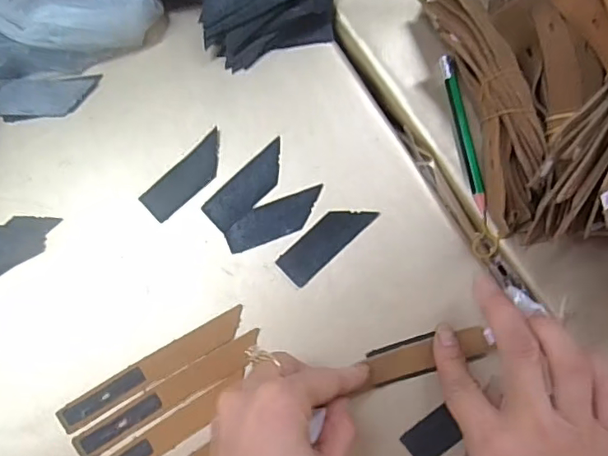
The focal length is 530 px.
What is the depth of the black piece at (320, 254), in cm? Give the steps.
Endpoints: (293, 283), (370, 211)
True size ≈ 6.5 cm
Size in pixels = √((370 - 293)² + (283 - 211)²) = 105 px
Distance = focal length × true size / size in pixels = 530 × 6.5 / 105 = 32.8 cm
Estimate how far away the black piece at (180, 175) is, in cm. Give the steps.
Endpoints: (142, 205), (219, 134)
True size ≈ 6.6 cm
Size in pixels = √((219 - 142)² + (205 - 134)²) = 105 px
Distance = focal length × true size / size in pixels = 530 × 6.6 / 105 = 33.3 cm
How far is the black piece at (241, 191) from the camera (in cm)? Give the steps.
Endpoints: (202, 211), (280, 140)
True size ≈ 6.5 cm
Size in pixels = √((280 - 202)² + (211 - 140)²) = 105 px
Distance = focal length × true size / size in pixels = 530 × 6.5 / 105 = 32.8 cm
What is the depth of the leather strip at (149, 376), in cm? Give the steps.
Endpoints: (60, 423), (241, 317)
True size ≈ 12.7 cm
Size in pixels = √((241 - 60)² + (423 - 317)²) = 210 px
Distance = focal length × true size / size in pixels = 530 × 12.7 / 210 = 32.1 cm
